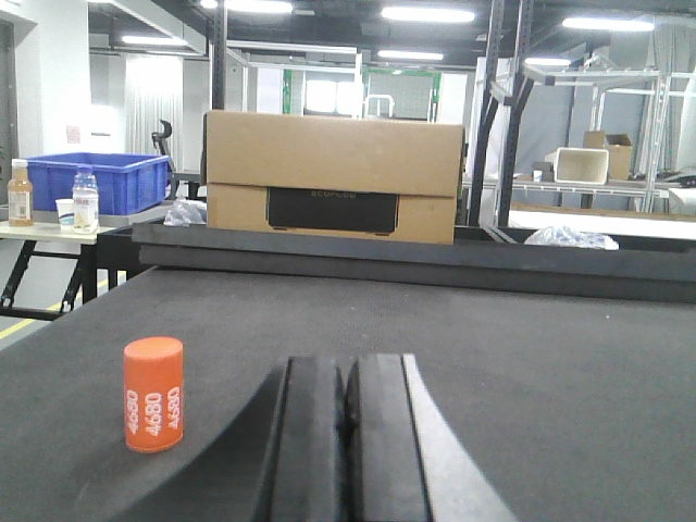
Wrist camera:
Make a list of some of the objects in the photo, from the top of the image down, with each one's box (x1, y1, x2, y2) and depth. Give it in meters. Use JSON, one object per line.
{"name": "brown cardboard box", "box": [207, 111, 463, 244], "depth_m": 0.941}
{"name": "blue plastic crate", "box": [28, 152, 169, 215], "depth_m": 1.563}
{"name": "clear plastic bottle", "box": [8, 159, 34, 226], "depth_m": 1.479}
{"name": "clear plastic bottle", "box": [73, 165, 99, 234], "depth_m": 1.413}
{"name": "white paper cup", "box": [55, 199, 74, 232], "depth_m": 1.470}
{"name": "clear plastic bag", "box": [524, 226, 619, 250], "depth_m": 1.637}
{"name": "orange cylindrical battery", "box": [124, 337, 184, 452], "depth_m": 0.409}

